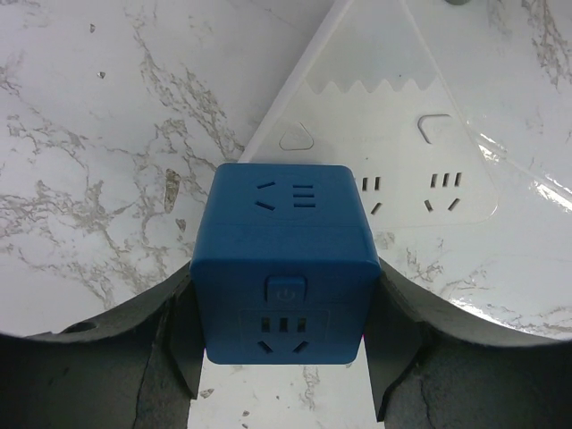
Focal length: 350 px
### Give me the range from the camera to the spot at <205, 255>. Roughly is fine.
10 centimetres

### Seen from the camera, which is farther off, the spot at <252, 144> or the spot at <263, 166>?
the spot at <252, 144>

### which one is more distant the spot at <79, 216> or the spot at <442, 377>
the spot at <79, 216>

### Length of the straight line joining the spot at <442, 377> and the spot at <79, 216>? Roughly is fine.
21 centimetres

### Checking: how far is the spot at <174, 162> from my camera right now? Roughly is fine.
20 centimetres

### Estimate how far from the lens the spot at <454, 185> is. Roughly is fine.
18 centimetres

